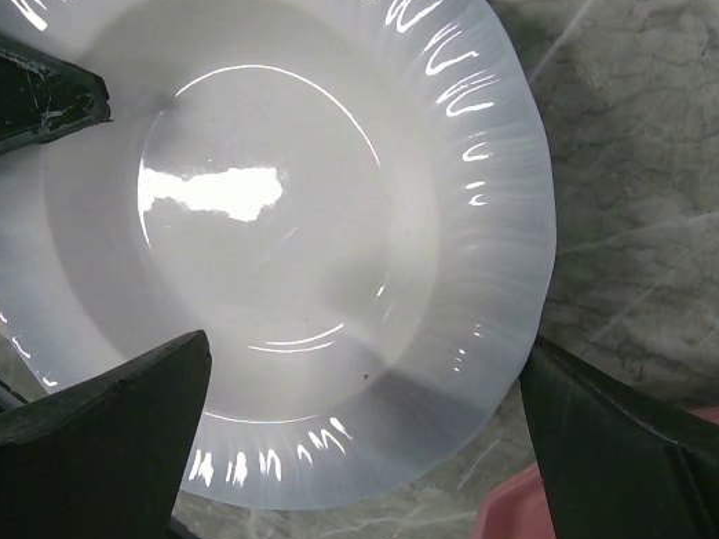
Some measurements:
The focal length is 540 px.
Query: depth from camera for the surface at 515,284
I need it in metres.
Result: That's 0.135 metres.
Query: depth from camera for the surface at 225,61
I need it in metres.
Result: That's 0.178 metres.
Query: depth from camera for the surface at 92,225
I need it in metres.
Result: That's 0.193 metres.
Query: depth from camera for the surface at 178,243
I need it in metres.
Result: That's 0.203 metres.
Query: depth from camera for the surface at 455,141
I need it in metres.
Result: That's 0.134 metres.
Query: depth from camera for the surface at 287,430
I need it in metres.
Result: That's 0.165 metres.
